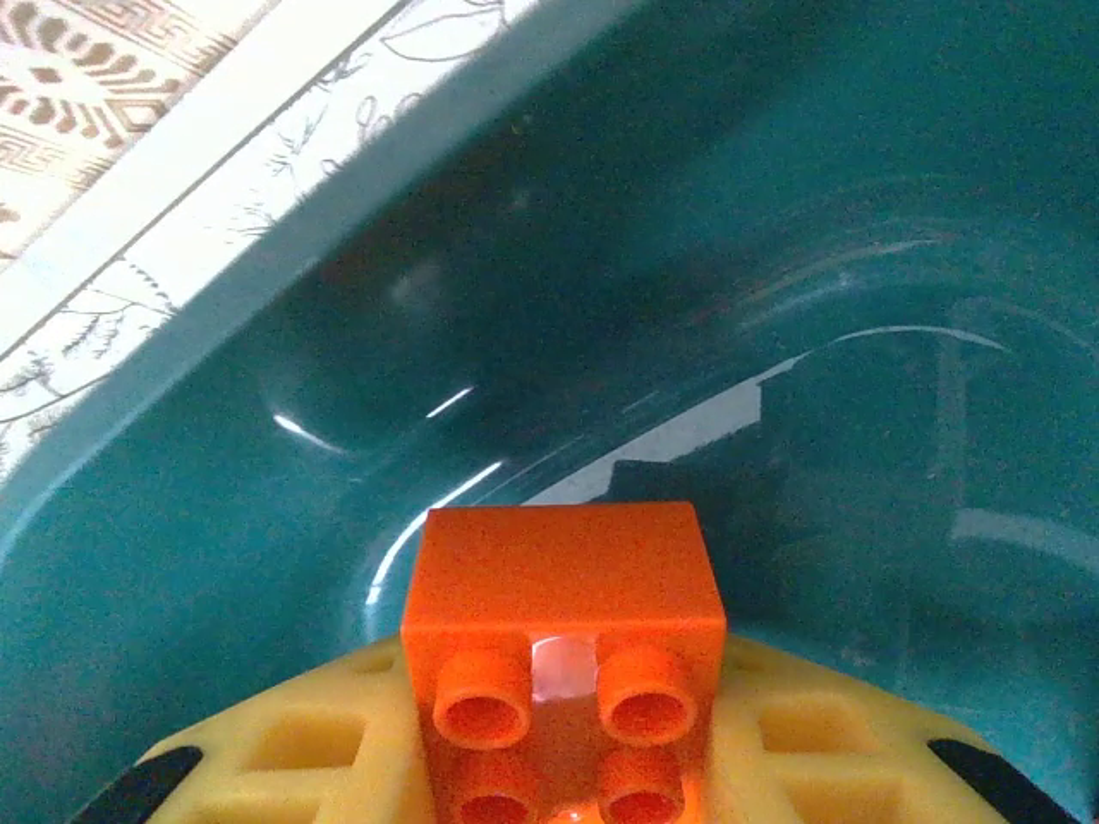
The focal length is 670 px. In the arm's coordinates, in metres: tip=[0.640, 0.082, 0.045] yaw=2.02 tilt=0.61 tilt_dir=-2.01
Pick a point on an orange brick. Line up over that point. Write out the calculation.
Orange brick: at (564, 593)
Going straight down, the gripper lands at: (563, 666)
Error right in the picture: about 0.007 m
Error up in the picture: about 0.015 m
Picture right, in the arm's axes = (cos(yaw), sin(yaw)) = (cos(2.02), sin(2.02)) = (-0.434, 0.901)
Picture up, in the arm's axes = (-sin(yaw), cos(yaw)) = (-0.901, -0.434)
Move = error right * picture right + error up * picture up = 0.007 * (-0.434, 0.901) + 0.015 * (-0.901, -0.434) = (-0.017, 0.000) m
Goal = tip + move = (0.640, 0.082) + (-0.017, 0.000) = (0.623, 0.082) m
Length of the move = sqrt((-0.017)^2 + 0.000^2) = 0.017 m
Lined up already (within 0.02 m)? 0.017 < 0.02, so yes
